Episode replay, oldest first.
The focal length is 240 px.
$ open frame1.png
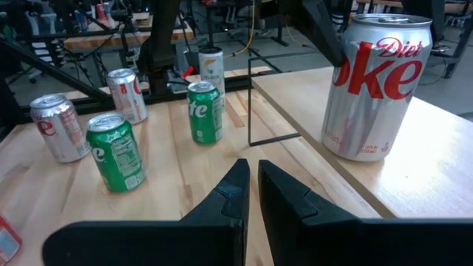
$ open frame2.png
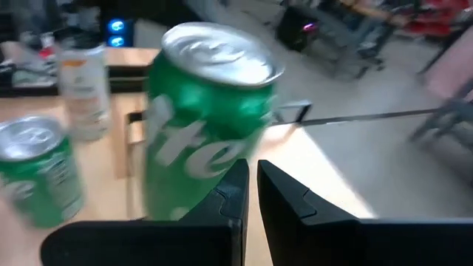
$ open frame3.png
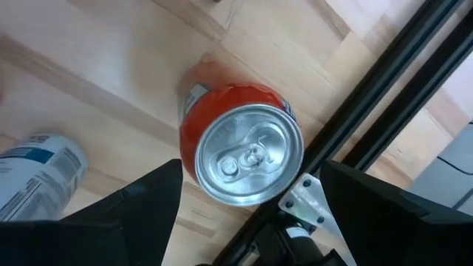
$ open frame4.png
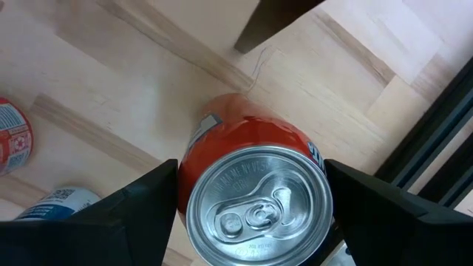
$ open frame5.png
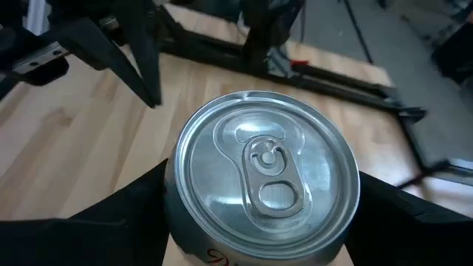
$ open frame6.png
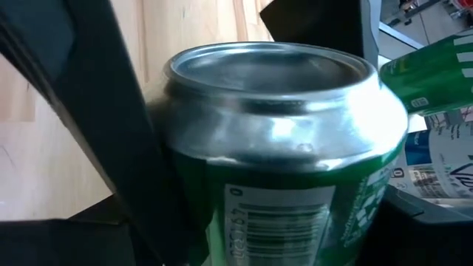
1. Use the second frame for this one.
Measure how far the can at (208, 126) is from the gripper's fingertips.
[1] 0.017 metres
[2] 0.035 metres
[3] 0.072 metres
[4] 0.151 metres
2
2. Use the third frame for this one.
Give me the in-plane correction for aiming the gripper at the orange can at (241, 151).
Left: 0.008 metres, then up: 0.008 metres.
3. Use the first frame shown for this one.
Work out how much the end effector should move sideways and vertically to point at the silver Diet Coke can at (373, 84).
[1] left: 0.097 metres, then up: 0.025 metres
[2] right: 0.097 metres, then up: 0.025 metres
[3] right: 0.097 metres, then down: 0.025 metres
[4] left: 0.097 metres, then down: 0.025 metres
2
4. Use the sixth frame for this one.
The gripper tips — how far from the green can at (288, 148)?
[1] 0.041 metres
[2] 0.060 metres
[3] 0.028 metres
2
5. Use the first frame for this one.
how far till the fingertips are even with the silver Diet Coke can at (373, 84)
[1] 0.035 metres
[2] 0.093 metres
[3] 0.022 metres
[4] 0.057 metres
2
